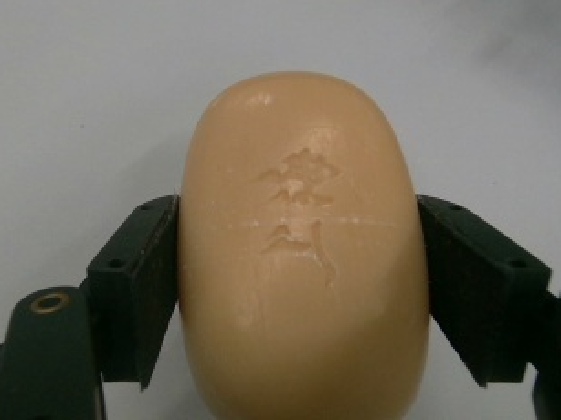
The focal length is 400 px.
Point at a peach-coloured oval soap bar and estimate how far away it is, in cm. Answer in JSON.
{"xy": [304, 291], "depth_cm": 7.7}
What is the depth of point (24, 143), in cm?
15.7
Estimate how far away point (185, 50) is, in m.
0.184
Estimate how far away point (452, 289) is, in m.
0.081
